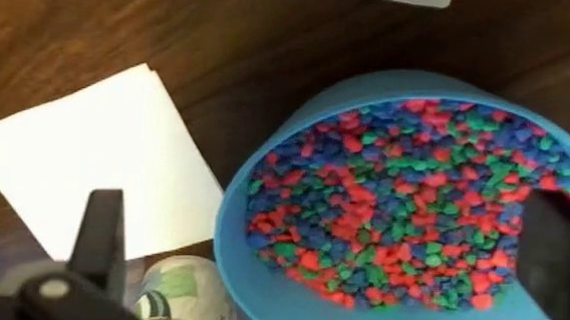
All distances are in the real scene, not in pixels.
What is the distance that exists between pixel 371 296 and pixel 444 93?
0.15 m

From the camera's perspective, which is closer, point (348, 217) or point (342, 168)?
point (342, 168)

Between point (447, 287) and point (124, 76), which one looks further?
point (447, 287)

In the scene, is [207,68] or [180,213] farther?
[180,213]

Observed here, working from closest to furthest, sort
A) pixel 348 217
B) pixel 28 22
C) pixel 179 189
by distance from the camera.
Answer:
1. pixel 28 22
2. pixel 348 217
3. pixel 179 189

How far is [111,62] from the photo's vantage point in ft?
1.18

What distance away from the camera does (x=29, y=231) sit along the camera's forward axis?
0.43 metres

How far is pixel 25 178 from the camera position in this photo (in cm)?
40.6

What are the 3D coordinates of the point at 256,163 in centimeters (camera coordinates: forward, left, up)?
(31.6, 1.3, -0.1)

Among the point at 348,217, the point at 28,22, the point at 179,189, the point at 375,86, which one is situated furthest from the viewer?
the point at 179,189

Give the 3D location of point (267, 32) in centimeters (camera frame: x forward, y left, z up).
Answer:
(35.1, 0.9, 6.1)

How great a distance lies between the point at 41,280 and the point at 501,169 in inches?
10.77

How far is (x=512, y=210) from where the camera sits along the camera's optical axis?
367mm

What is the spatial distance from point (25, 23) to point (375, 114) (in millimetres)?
173

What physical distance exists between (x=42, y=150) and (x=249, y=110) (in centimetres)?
11.8

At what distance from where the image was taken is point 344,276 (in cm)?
39.4

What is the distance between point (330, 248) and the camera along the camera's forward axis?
387 mm

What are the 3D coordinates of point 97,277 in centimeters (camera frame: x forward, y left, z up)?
(12.2, 3.2, -2.0)

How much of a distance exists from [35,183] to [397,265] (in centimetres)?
20.5

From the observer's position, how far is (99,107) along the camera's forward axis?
0.38m

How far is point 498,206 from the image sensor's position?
0.37 meters

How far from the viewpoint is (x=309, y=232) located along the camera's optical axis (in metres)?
0.38

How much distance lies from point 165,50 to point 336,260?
13.9cm
